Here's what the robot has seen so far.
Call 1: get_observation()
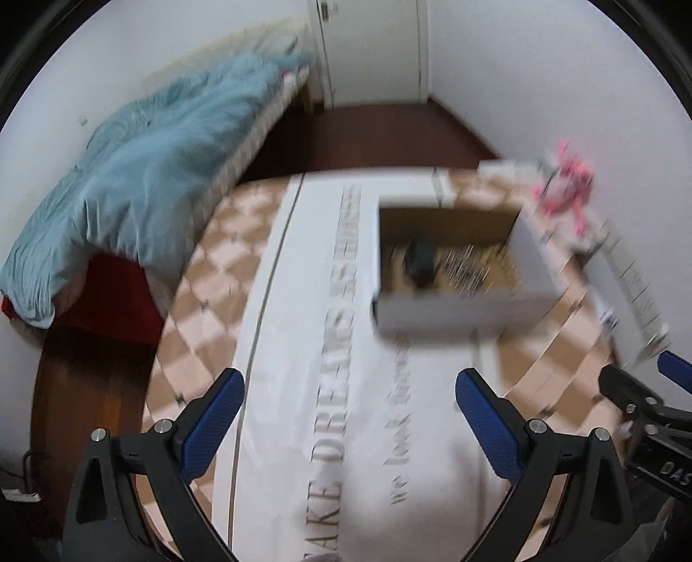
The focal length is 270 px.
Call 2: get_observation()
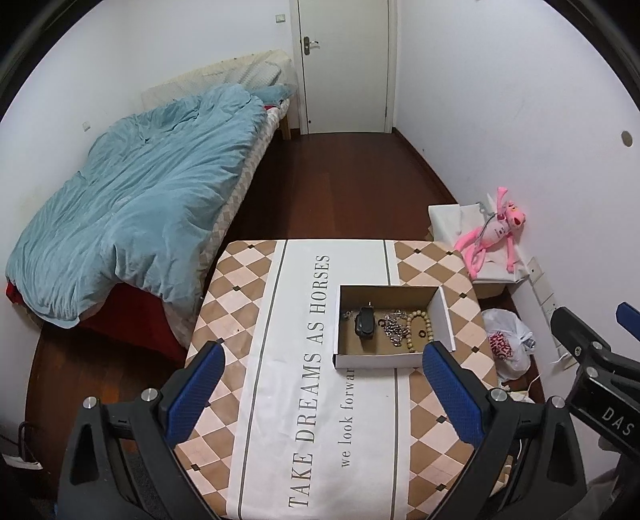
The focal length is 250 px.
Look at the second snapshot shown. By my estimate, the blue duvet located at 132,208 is 43 cm from the camera.
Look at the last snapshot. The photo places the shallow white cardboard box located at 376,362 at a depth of 34 cm.
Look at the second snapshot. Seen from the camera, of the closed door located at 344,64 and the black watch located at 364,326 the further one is the closed door.
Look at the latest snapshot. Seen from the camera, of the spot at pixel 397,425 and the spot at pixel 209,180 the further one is the spot at pixel 209,180.
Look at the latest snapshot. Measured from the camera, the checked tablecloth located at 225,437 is 30 cm away.
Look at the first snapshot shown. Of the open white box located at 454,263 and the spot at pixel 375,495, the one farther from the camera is the open white box located at 454,263.
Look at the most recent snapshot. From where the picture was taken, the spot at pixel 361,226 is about 126 cm away.
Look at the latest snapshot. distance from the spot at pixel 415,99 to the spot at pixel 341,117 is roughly 82 cm
